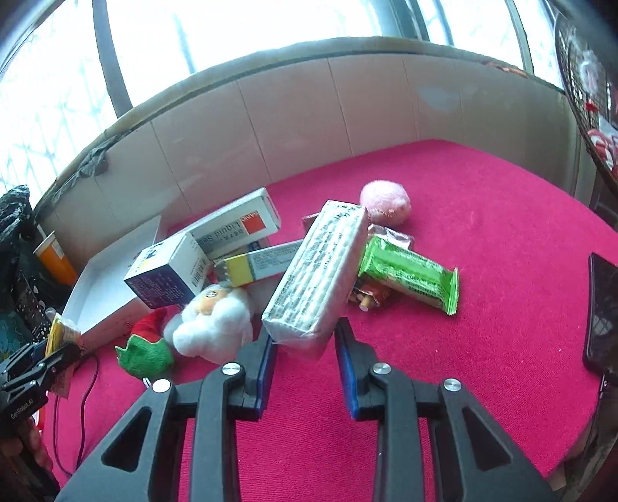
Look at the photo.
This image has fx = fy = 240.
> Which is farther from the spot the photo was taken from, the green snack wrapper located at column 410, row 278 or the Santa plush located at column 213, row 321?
the green snack wrapper
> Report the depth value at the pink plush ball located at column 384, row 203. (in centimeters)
24.9cm
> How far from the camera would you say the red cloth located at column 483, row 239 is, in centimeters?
21.1cm
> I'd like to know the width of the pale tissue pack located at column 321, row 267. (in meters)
0.029m
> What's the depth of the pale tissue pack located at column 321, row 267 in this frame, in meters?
0.100m
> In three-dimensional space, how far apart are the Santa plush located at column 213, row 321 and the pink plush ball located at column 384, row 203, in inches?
8.2in
